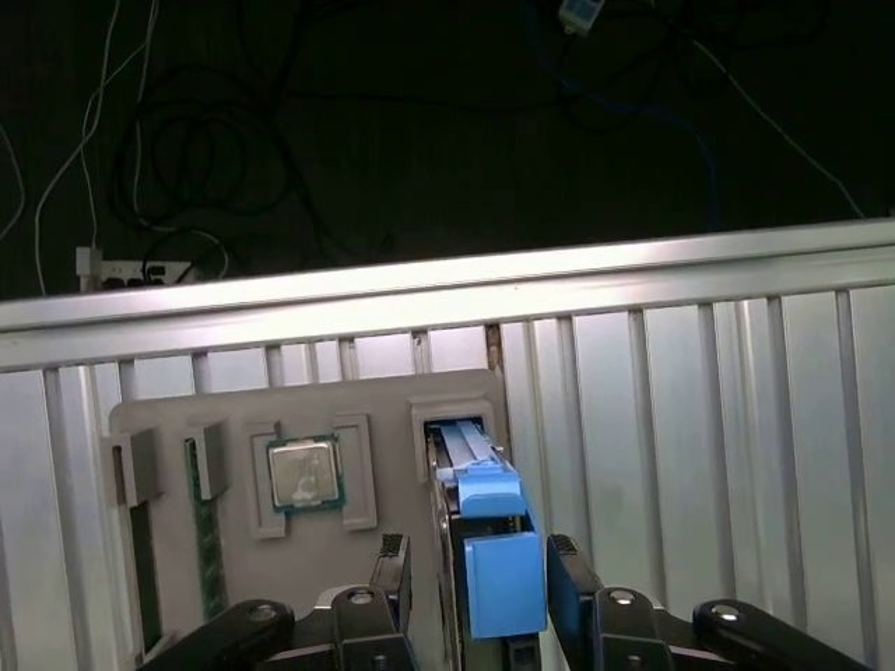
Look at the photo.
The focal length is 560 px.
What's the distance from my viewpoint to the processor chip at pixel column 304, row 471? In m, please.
0.278 m
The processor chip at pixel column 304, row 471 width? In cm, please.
3.5 cm
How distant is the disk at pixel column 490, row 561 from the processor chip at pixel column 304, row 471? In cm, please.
15.9 cm
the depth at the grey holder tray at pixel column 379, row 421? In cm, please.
28.9 cm
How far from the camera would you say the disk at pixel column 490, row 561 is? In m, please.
0.143 m
